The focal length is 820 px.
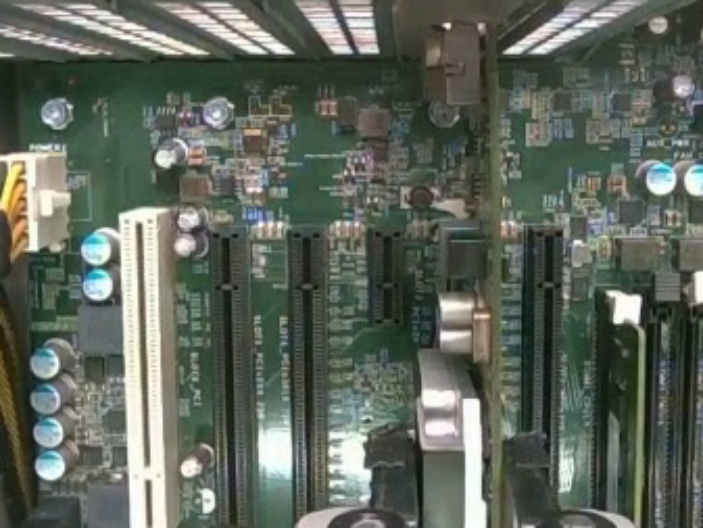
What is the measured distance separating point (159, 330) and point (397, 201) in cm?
6.8

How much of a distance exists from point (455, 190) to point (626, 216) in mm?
45

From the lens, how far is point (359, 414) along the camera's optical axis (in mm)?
222

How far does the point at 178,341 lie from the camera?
22.2 centimetres

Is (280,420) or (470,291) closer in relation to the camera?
(470,291)

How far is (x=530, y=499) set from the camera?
12.5 centimetres

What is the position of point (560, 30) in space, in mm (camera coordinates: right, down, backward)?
(38, -43, -147)

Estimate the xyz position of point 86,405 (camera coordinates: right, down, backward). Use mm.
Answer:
(-70, 37, -226)

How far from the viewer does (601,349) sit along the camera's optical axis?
0.691 feet

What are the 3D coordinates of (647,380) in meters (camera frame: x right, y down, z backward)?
(0.078, 0.031, -0.215)

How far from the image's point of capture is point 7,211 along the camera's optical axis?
0.185m

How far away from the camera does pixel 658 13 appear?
0.425ft

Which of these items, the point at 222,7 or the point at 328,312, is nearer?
the point at 222,7

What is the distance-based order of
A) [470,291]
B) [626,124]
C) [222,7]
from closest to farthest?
[222,7] → [470,291] → [626,124]

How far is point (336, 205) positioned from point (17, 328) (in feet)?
0.283

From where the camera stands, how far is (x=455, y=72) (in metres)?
0.136

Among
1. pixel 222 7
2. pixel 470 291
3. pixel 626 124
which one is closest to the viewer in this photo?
pixel 222 7

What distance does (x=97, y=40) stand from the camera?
0.540 ft

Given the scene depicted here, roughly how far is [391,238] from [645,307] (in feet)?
0.217

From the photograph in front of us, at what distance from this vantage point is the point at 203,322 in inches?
8.69

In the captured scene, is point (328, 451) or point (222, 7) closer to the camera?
point (222, 7)

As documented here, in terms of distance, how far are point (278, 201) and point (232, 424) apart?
61 millimetres

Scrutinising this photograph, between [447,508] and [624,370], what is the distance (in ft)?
0.251
